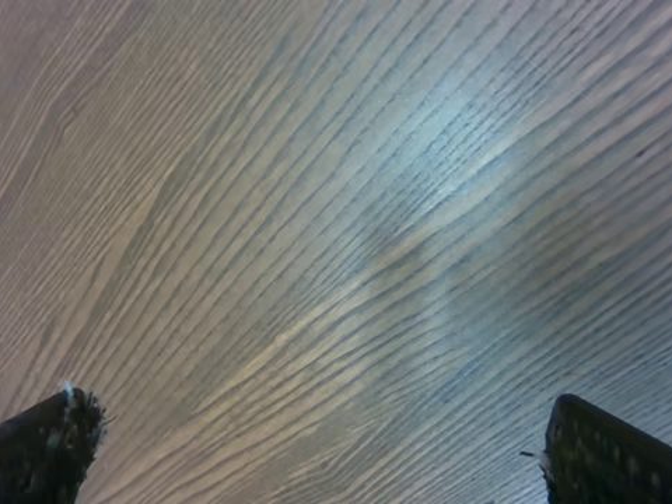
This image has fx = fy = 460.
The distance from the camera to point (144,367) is 31 cm.
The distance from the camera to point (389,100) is 23 cm.
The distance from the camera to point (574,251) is 21 cm.
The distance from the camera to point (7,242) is 34 cm.
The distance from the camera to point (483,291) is 23 cm.
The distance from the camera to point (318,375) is 26 cm.
